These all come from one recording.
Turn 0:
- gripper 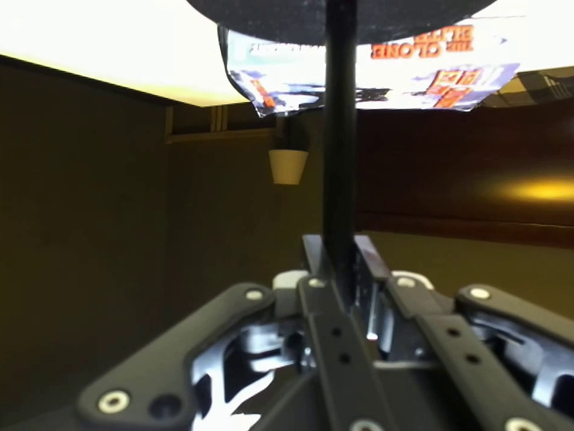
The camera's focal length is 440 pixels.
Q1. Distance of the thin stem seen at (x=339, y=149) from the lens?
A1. 16 centimeters

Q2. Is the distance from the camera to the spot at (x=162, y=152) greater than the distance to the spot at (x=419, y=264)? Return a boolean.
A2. true

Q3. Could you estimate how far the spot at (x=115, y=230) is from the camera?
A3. 292 centimeters

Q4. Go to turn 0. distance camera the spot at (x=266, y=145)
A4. 269 centimeters

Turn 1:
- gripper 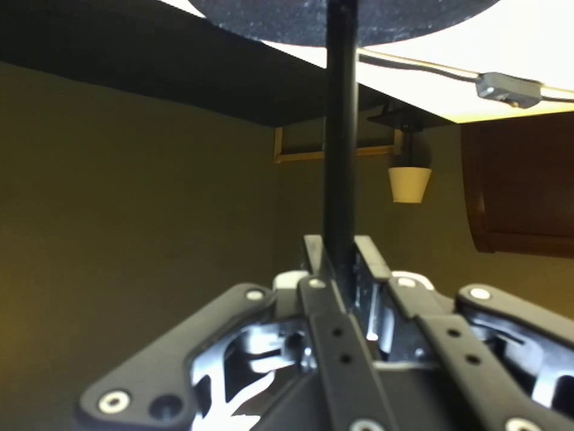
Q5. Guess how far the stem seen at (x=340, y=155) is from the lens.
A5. 16 centimeters

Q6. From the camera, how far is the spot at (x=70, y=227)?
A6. 235 centimeters

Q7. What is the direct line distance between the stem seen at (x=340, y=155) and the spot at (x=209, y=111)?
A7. 285 centimeters

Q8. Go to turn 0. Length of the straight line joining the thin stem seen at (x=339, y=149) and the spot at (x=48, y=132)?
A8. 279 centimeters

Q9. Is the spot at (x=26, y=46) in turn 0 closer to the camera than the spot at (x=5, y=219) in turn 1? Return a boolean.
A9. true

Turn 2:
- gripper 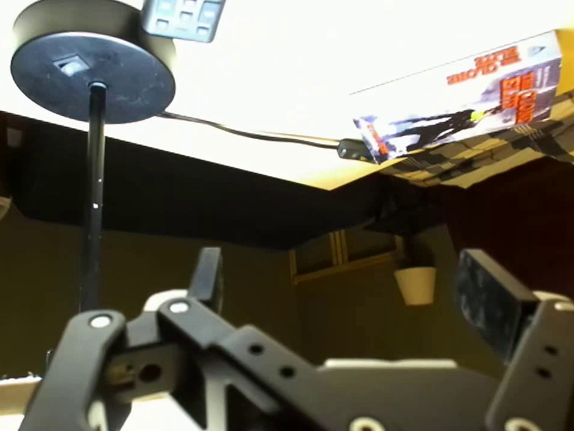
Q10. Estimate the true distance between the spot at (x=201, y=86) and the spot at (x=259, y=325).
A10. 293 centimeters

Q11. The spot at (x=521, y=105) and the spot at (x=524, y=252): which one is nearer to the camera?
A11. the spot at (x=521, y=105)

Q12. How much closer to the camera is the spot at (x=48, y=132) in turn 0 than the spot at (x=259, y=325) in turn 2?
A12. 67 centimeters

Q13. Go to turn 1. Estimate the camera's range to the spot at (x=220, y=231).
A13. 303 centimeters

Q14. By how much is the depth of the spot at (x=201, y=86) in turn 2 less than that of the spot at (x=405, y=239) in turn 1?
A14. 220 centimeters

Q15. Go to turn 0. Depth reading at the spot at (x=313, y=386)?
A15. 9 centimeters

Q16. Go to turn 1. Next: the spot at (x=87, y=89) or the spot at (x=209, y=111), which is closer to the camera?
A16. the spot at (x=87, y=89)

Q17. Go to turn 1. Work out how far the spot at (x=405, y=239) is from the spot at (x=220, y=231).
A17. 123 centimeters

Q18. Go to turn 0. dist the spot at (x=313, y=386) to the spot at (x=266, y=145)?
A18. 265 centimeters

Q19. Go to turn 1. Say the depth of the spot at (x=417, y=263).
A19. 253 centimeters

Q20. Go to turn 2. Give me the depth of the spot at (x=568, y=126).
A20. 140 centimeters

